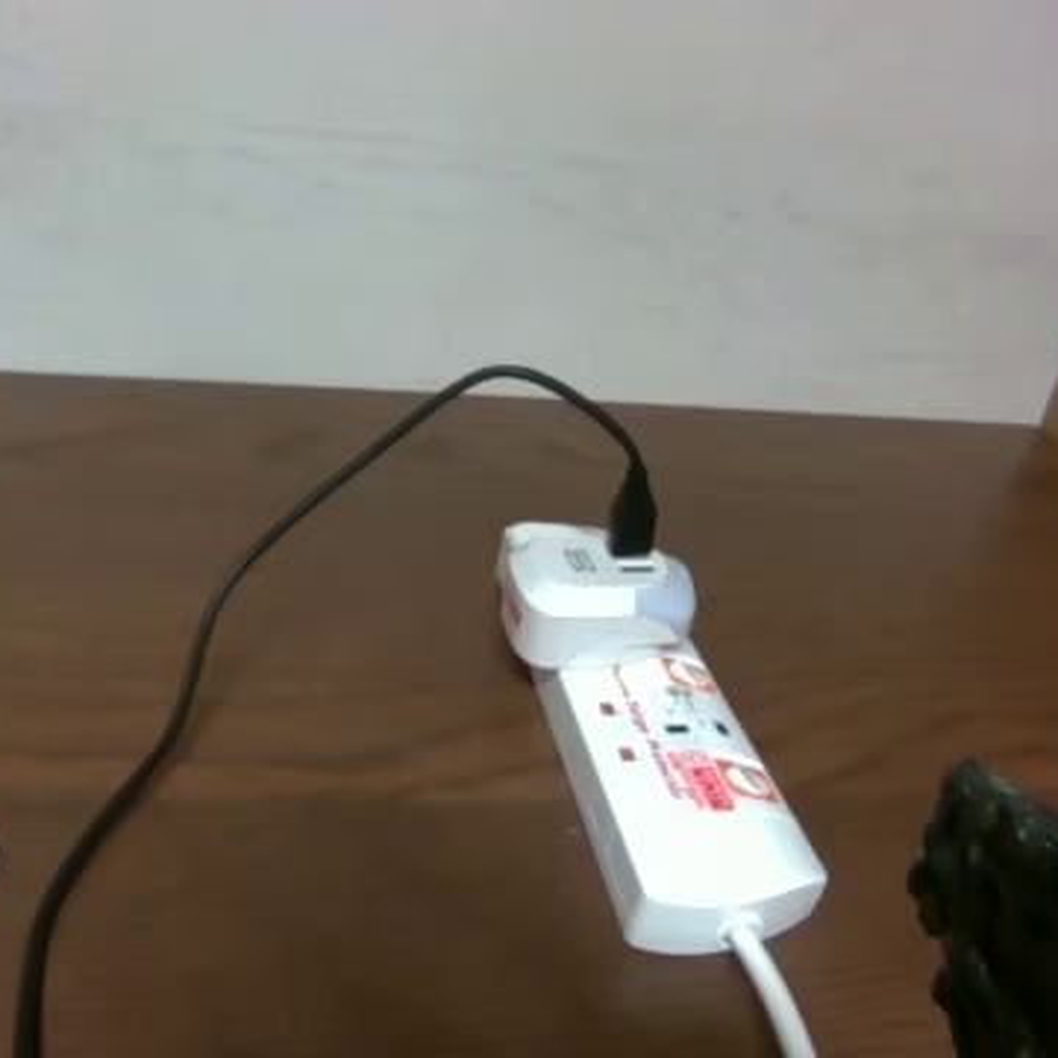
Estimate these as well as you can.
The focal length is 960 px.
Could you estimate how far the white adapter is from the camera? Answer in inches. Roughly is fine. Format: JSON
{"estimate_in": 11}
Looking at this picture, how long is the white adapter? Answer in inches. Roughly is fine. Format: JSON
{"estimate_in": 6}
